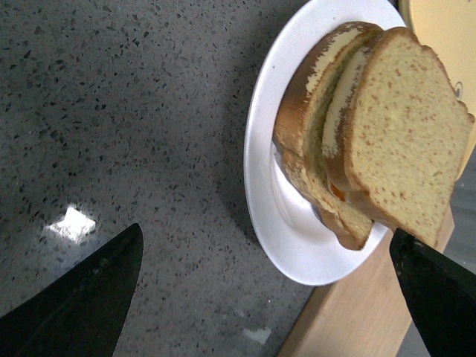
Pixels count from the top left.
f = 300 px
Give me the fingertip distance to the plate @ x=300, y=245. I need it in inches.

4.0 in

